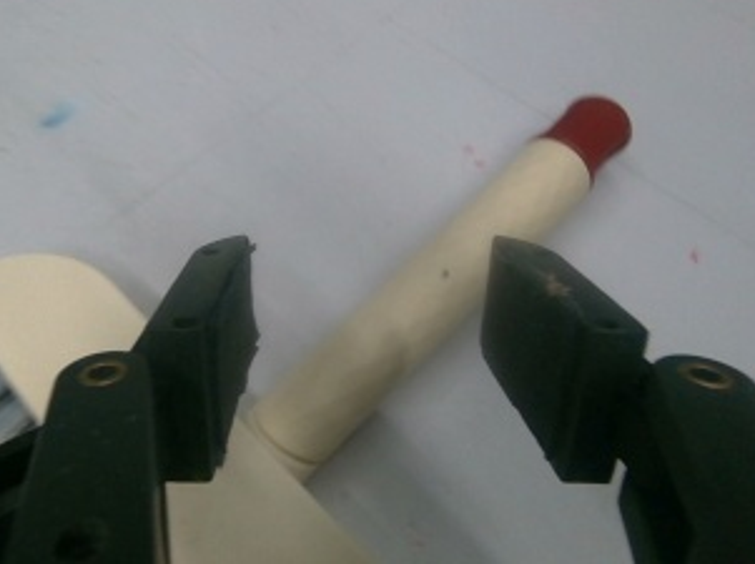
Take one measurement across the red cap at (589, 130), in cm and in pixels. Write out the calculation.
True size ≈ 2.1 cm
Edges: (568, 109), (614, 155)
Apparent size = √((614 - 568)² + (155 - 109)²) = 65 px
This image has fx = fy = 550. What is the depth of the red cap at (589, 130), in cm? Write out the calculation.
Distance = focal length × true size / apparent size = 550 × 2.1 / 65 = 17.8 cm
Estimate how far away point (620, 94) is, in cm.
19.9
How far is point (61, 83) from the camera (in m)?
0.187
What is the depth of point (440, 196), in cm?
17.3
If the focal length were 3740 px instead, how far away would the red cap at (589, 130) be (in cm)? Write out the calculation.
Distance = focal length × true size / apparent size = 3740 × 2.1 / 65 = 120.8 cm
